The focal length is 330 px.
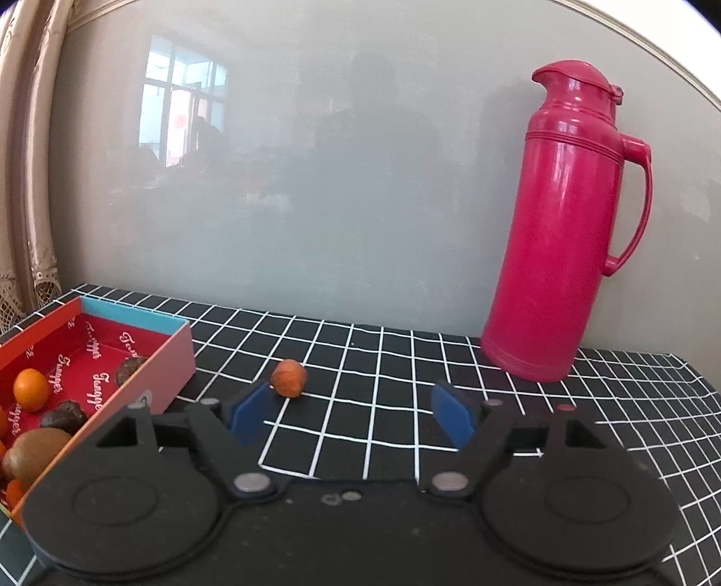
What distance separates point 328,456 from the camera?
0.790 feet

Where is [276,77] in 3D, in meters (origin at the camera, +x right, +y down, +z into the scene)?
(-0.102, -0.306, 0.362)

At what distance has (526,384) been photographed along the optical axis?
0.35 metres

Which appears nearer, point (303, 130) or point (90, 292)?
point (303, 130)

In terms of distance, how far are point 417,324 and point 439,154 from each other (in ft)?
0.77

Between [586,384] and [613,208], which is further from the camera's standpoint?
[586,384]

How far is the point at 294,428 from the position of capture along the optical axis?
265mm

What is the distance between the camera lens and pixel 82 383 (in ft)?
0.81

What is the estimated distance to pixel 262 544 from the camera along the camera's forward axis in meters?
0.04

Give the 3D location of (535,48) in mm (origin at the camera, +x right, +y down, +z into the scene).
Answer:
(250, -356, 305)

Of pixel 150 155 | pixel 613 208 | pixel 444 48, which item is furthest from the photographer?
pixel 150 155

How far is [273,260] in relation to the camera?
460 mm

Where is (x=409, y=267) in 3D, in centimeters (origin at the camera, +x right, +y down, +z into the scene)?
(7.5, -5.3, 44.5)

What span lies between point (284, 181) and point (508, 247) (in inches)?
11.76

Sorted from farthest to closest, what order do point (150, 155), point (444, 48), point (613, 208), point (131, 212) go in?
point (131, 212) → point (150, 155) → point (444, 48) → point (613, 208)

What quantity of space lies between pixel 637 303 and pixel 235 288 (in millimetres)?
667

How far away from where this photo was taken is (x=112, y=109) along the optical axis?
38.2 cm

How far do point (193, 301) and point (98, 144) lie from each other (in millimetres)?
343

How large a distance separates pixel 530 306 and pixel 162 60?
2.057 ft

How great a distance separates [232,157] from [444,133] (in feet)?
0.93

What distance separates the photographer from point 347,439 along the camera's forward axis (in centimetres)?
26.0

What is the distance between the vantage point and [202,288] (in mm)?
487

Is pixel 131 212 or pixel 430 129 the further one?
pixel 131 212
